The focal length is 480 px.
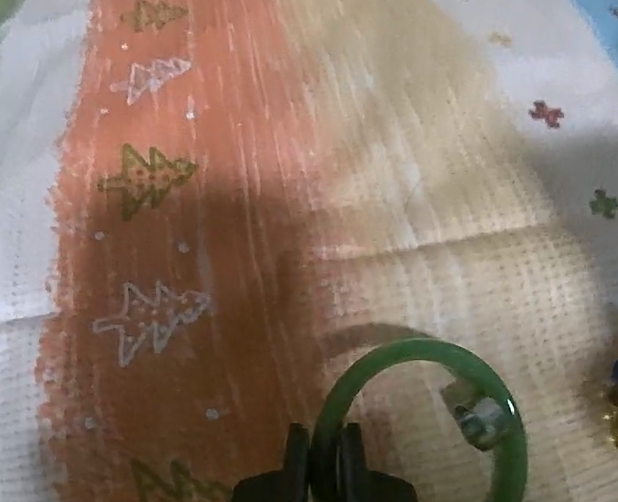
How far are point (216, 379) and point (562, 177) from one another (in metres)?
0.167

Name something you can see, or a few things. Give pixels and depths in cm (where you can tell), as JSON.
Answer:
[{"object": "green bangle", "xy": [516, 473]}, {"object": "striped cloth", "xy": [393, 161], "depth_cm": 19.6}, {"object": "small silver ring", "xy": [479, 422]}]

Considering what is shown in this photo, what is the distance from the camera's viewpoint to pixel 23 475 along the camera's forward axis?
0.419ft

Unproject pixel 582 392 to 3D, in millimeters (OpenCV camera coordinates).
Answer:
(98, 47, 146)

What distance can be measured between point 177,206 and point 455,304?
11.1cm

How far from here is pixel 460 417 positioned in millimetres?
141

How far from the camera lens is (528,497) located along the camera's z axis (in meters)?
0.129

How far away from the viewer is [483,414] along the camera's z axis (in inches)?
5.28

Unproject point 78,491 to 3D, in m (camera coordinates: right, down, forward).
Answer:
(-0.075, 0.074, 0.126)

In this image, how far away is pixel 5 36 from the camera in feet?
0.867

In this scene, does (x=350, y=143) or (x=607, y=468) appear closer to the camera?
(x=607, y=468)

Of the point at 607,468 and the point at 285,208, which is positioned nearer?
the point at 607,468

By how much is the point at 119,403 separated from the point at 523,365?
0.138m

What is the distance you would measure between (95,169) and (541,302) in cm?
19.0

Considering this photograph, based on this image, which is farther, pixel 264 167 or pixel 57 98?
pixel 57 98

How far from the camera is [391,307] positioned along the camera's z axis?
0.533 feet

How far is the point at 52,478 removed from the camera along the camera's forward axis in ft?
0.419

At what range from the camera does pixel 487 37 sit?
0.798 feet
